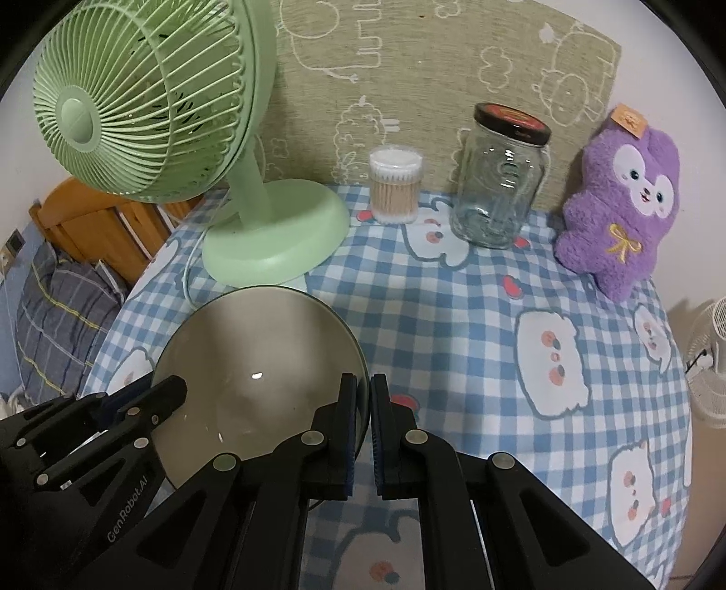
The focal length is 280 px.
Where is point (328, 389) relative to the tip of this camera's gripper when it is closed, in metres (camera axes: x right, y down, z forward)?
(-0.019, 0.007, 0.022)

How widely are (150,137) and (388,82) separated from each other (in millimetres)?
242

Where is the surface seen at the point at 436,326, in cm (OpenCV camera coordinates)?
(6.1, 1.1, 22.0)

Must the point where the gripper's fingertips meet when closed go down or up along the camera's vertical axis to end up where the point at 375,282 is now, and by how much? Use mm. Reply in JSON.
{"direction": "up", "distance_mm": 63}

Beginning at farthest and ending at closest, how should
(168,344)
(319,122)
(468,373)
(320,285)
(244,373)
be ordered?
(319,122)
(320,285)
(468,373)
(244,373)
(168,344)

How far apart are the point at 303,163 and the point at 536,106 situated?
295mm

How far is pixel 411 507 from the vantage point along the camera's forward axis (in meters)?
0.146

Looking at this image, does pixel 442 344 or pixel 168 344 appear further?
pixel 442 344

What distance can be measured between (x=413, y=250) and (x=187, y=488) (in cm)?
25.9

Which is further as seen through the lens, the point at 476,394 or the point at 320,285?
the point at 320,285

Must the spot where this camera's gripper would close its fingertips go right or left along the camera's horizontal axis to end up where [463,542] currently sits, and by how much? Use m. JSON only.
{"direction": "right", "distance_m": 0.020}

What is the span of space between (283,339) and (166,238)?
49.7 centimetres

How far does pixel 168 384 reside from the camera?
125 mm

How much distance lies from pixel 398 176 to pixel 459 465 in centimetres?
24.6

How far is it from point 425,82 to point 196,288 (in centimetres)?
32.3

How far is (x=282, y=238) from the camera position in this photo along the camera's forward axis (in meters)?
0.260

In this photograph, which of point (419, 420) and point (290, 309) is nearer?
point (290, 309)

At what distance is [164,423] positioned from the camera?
0.389 feet

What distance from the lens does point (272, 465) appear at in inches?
2.59

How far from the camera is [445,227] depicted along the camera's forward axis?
0.287m

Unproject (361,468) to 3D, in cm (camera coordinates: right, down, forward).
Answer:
(0.1, 10.2, 16.2)

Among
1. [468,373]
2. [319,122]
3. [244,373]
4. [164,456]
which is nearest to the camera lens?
[164,456]

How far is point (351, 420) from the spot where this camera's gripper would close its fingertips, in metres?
0.040

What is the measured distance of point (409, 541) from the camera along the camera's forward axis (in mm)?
132

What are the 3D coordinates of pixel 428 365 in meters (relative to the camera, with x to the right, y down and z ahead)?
(0.050, 0.040, 0.202)

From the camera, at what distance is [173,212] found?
0.372 metres

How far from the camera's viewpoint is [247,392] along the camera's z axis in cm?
16.6
